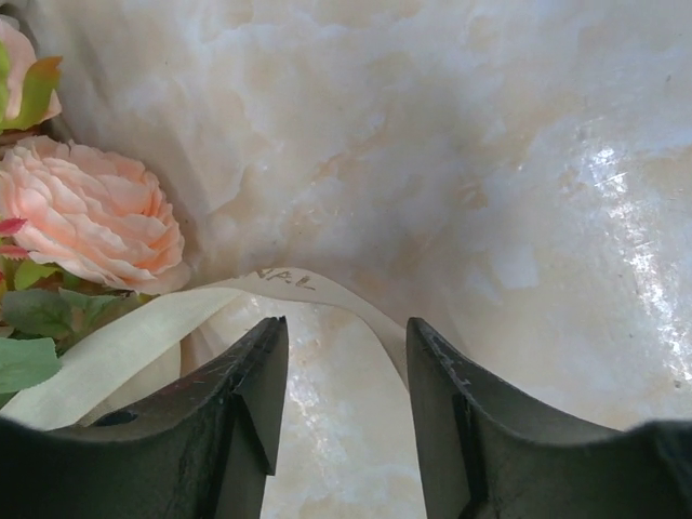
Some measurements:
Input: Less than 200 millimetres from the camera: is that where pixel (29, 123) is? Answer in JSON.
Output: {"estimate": true}
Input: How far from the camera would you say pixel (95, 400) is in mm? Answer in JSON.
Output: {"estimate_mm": 182}
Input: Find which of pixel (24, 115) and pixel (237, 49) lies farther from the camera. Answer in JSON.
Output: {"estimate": "pixel (237, 49)"}
